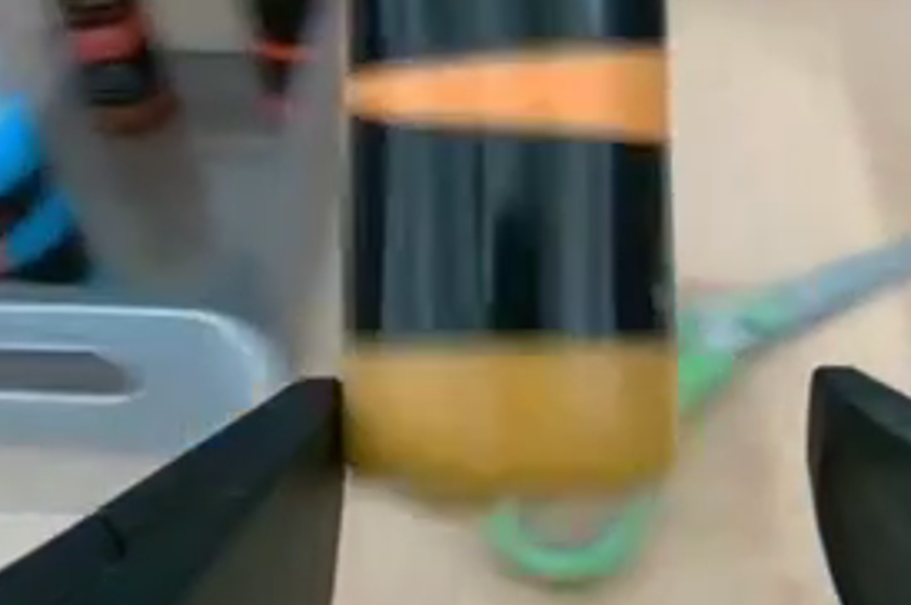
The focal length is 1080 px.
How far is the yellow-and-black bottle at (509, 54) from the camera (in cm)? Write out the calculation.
Actual size ≈ 3.1 cm
Edge pixels: (347, 54), (663, 54)
Size in the image = 663 − 347 = 316 px
Distance from the camera = focal length × actual size / size in the image = 1080 × 3.1 / 316 = 10.6 cm
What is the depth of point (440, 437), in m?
0.098
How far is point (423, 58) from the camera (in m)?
0.101
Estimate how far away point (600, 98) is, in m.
0.101
